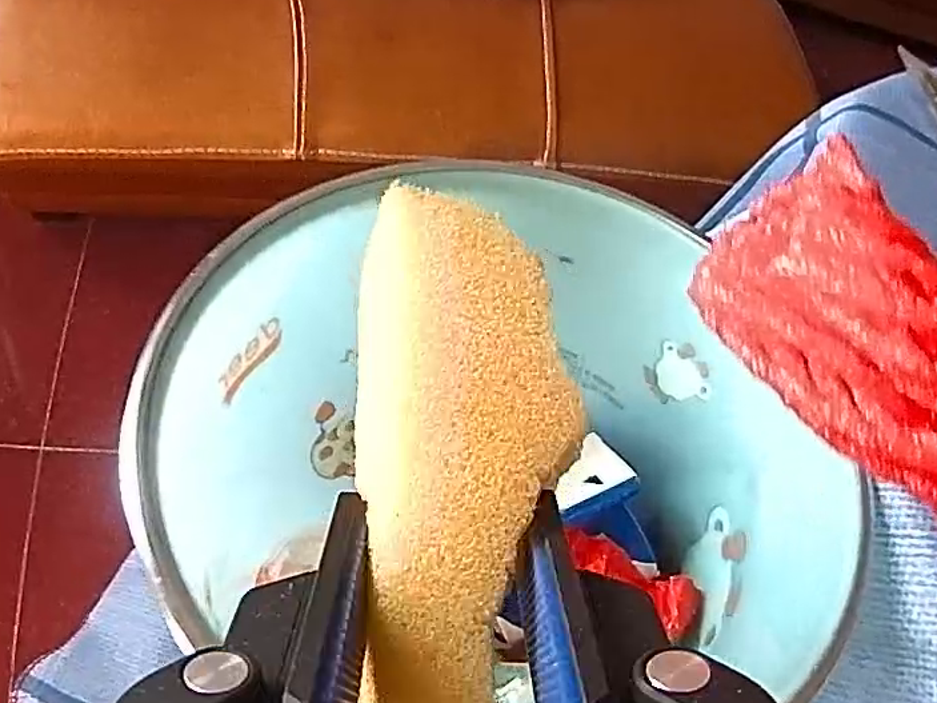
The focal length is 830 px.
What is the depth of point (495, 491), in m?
0.108
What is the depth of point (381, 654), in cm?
10.1
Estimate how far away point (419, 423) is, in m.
0.110
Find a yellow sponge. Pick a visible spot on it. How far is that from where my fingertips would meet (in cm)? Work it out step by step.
Where the fingertips would meet: pixel (441, 530), depth ~ 13.1 cm
Yellow sponge: pixel (467, 416), depth ~ 11.2 cm
Forward = object depth - fingertip depth = 11.2 - 13.1 = -1.9 cm
Right of the fingertips ~ 0.4 cm
Down from the fingertips ~ -2.1 cm
Straight-line distance = sqrt(forward**2 + right**2 + down**2) = sqrt((-1.9)**2 + 0.4**2 + (-2.1)**2) = 2.9 cm
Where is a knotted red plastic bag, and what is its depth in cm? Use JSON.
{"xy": [823, 290], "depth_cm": 11.1}
